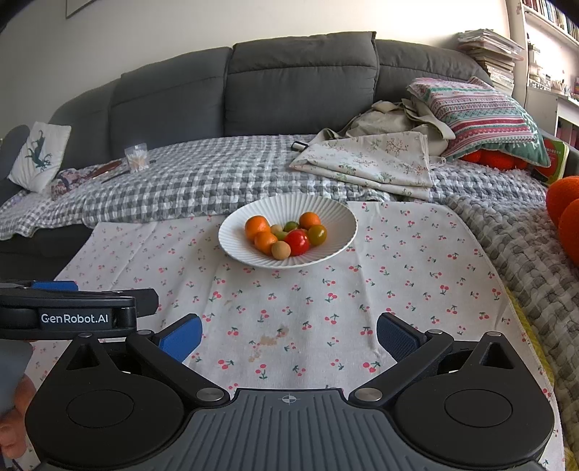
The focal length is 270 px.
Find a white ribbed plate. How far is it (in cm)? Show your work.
Position in the image: (337, 214)
Edge pixels: (218, 239), (357, 223)
Size in the image = sqrt((357 - 218)^2 + (239 - 223)^2) = 140 px
True size ≈ 21.5 cm
Depth = focal length * true size / size in the image = 270 * 21.5 / 140 = 41.5 cm
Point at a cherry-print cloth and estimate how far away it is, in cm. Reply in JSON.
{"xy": [398, 268], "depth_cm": 37.0}
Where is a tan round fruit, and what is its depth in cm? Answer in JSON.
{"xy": [280, 250], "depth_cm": 37.2}
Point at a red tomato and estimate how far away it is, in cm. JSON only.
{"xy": [298, 242], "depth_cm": 38.7}
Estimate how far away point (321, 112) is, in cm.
86.8
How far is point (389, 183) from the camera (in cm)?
51.9
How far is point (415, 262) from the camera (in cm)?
37.1
